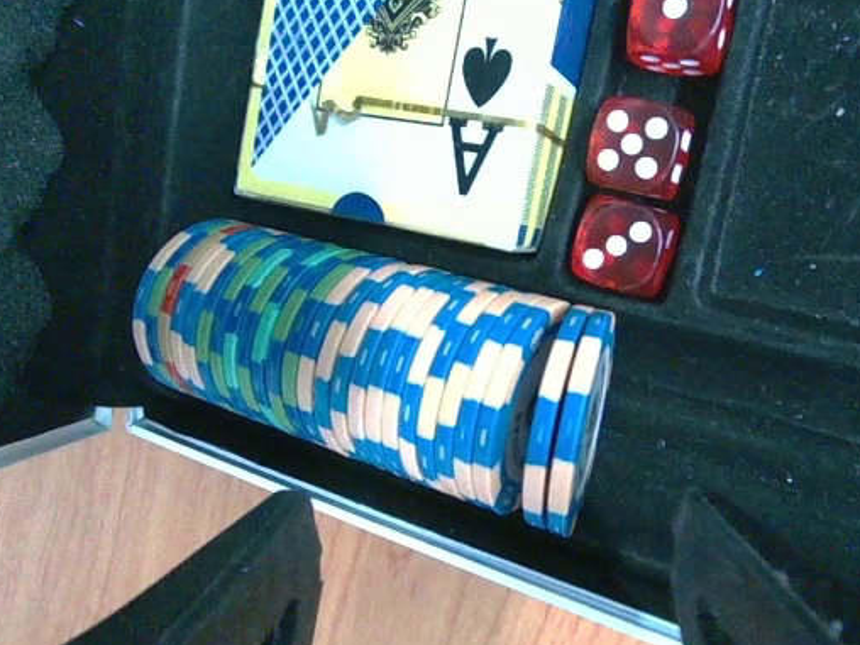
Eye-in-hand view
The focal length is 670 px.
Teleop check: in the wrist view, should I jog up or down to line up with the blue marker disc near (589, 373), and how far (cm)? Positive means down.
-1.7

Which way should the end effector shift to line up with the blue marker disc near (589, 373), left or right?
right

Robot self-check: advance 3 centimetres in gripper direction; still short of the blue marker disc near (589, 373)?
no

